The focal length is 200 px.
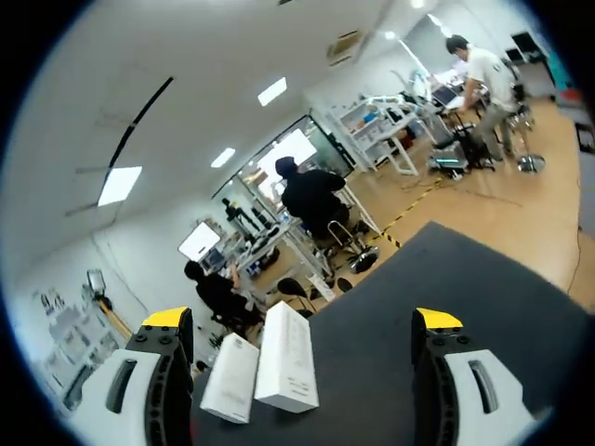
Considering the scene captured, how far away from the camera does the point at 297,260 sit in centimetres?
331.2

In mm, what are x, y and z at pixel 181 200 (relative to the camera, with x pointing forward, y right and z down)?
(4461, -3207, -724)

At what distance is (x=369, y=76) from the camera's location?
3.598m

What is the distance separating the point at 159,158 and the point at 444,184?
381.5 cm

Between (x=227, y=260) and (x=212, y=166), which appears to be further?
(x=212, y=166)

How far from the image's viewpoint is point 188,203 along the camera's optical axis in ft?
15.366

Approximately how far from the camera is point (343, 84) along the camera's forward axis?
3.746m

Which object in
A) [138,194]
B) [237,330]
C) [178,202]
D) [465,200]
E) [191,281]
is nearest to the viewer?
[465,200]

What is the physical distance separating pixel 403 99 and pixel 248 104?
2539 millimetres

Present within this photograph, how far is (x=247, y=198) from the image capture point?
5983mm

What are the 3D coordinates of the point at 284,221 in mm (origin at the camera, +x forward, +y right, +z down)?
(2079, -198, -63)

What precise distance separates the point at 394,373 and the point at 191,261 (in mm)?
2095

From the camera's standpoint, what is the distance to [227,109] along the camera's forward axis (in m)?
2.552

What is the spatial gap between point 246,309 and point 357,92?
4.931 meters

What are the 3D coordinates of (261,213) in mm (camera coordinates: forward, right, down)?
(5880, -1247, -434)

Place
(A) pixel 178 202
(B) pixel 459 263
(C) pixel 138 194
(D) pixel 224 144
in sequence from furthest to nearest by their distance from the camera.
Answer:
(A) pixel 178 202 → (D) pixel 224 144 → (C) pixel 138 194 → (B) pixel 459 263

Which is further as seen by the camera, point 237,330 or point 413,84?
point 413,84

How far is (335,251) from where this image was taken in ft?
8.414

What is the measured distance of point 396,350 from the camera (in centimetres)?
27.7

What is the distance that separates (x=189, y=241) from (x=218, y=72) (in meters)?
2.186

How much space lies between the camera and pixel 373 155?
166.66 inches

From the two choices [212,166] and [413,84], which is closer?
[413,84]

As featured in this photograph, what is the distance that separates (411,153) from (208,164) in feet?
14.644
